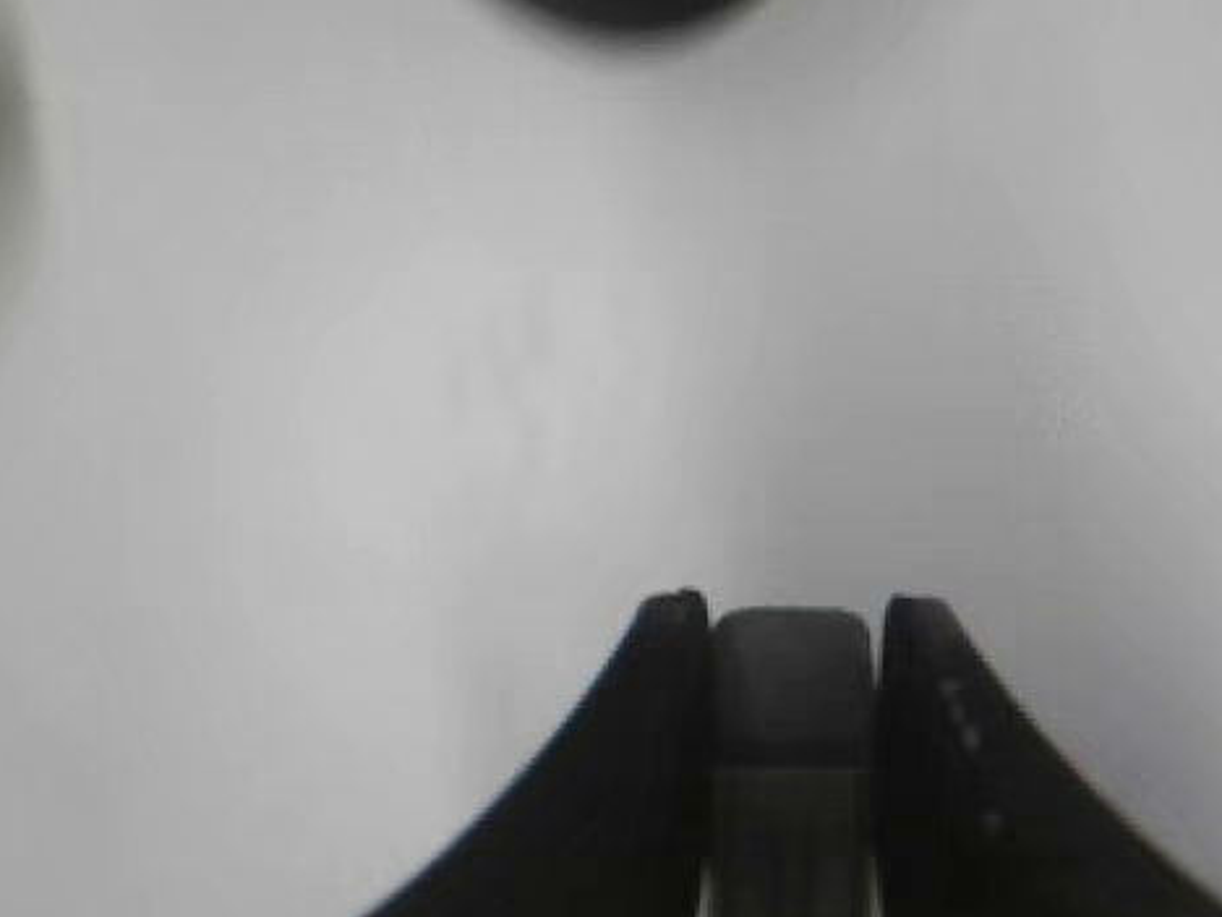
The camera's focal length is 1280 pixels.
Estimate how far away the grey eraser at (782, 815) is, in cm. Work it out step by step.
True span ≈ 1.3 cm
Edge pixels: (715, 814), (869, 817)
Apparent span = sqrt((869 - 715)^2 + (817 - 814)^2) = 154 px
Depth = focal length * true span / apparent span = 1280 * 1.3 / 154 = 10.8 cm
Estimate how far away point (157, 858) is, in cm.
20.6
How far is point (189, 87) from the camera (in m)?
0.219
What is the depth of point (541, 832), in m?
0.079
